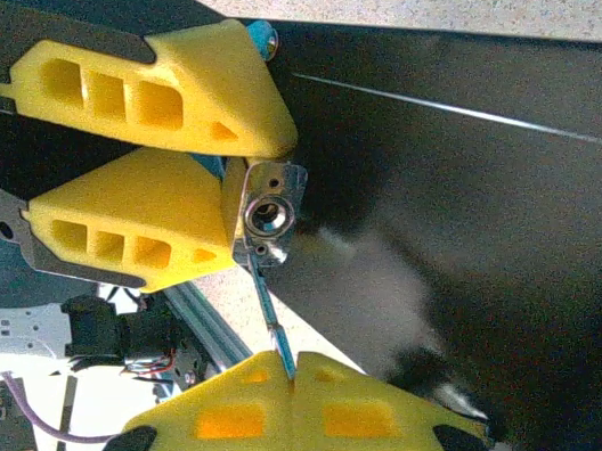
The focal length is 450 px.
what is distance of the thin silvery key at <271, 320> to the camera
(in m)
0.095 m, roughly.
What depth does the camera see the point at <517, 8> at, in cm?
It's about 26.0 cm away.
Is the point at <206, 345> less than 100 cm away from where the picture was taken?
yes
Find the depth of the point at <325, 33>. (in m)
0.114 m.
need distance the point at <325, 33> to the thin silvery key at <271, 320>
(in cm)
Estimated: 7.3 cm.
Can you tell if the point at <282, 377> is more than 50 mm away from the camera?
yes
